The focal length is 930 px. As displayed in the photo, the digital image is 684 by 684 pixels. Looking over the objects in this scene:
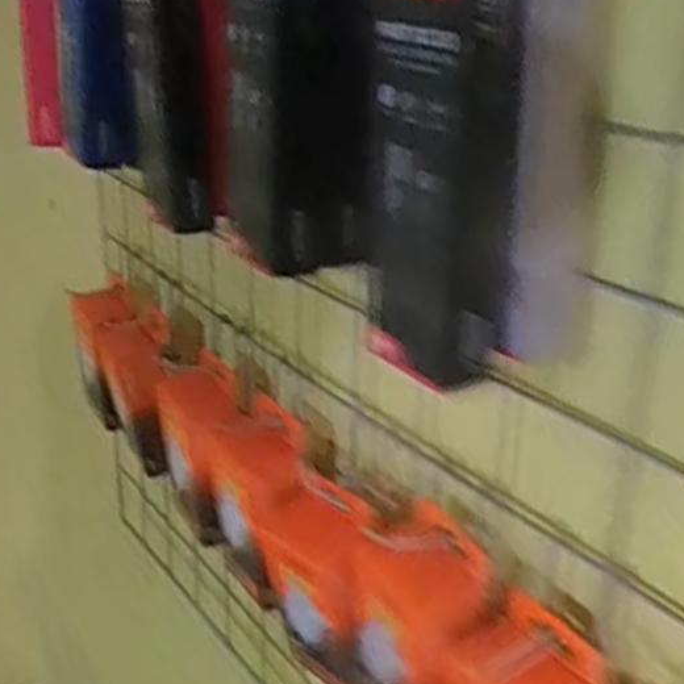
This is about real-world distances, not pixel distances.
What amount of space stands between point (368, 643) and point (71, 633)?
1.326 m

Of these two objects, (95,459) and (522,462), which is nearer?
(522,462)

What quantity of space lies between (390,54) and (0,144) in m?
0.568

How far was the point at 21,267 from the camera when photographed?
3.480 feet

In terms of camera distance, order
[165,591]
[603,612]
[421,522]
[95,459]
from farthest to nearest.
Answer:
1. [165,591]
2. [95,459]
3. [421,522]
4. [603,612]

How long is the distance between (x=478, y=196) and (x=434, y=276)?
0.104 ft

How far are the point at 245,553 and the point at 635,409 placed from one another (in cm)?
29.1

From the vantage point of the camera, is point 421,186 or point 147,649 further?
point 147,649

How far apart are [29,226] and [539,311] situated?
75.1cm

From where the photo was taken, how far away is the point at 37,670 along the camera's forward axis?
1.630 metres

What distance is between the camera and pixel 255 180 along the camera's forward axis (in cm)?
43.0

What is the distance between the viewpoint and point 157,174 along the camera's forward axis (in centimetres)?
58.9

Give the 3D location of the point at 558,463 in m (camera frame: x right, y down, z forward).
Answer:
(0.093, 0.052, 0.399)

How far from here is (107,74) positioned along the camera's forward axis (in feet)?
2.214

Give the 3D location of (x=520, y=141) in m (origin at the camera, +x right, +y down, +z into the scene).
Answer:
(0.063, -0.070, 0.329)

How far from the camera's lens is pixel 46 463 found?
4.761ft

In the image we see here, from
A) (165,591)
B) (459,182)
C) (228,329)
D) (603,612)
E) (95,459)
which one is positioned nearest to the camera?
(459,182)

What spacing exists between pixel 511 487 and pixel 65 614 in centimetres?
138.5

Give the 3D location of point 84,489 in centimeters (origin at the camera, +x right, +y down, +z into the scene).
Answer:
(-41.8, 24.0, 150.7)

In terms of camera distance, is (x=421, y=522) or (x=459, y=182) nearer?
(x=459, y=182)

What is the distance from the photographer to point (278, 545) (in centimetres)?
49.5

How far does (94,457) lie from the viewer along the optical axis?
146.3cm

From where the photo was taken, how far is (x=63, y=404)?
1.362m
